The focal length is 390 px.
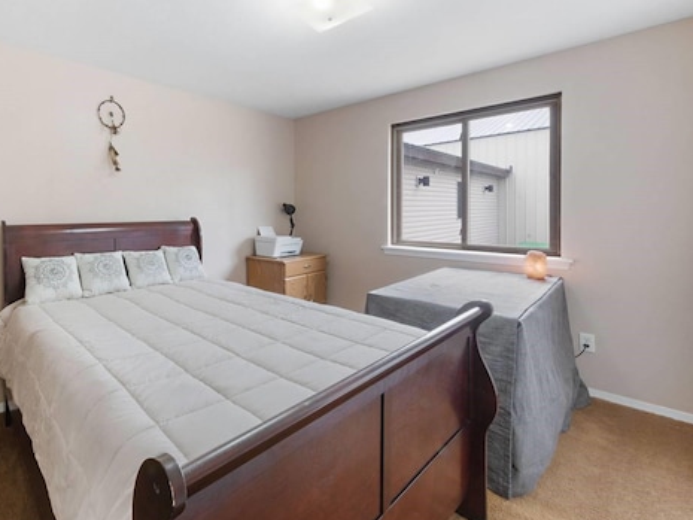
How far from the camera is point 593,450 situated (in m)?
2.16

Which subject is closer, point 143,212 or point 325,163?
point 143,212

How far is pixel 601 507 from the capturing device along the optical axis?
5.80 ft

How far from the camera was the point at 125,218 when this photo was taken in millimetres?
2933

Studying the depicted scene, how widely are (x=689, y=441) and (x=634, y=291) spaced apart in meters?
0.83

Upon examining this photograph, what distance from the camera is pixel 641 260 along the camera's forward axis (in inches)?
100

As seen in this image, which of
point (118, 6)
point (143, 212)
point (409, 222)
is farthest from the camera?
point (409, 222)

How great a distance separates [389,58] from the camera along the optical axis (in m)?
2.76

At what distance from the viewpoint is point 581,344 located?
108 inches

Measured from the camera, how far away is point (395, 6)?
6.77 ft

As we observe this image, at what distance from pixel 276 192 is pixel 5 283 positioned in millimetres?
2547

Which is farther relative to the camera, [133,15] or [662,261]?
[662,261]

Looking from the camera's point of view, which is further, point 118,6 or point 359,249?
point 359,249

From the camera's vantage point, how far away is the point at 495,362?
1808 millimetres

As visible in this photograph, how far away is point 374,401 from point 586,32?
8.60 ft

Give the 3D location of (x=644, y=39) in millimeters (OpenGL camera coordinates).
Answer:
(1755, 1317, -2453)

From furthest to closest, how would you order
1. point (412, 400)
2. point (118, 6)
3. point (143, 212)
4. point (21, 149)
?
point (143, 212), point (21, 149), point (118, 6), point (412, 400)

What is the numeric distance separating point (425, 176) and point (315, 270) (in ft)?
4.63

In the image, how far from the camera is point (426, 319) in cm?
210

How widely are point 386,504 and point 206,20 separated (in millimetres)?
2451

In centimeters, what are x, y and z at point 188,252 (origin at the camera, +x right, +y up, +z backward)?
(-127, 6, -300)

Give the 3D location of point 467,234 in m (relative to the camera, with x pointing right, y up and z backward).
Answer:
(0.99, 0.22, -3.35)

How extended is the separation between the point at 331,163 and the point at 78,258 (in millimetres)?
2491
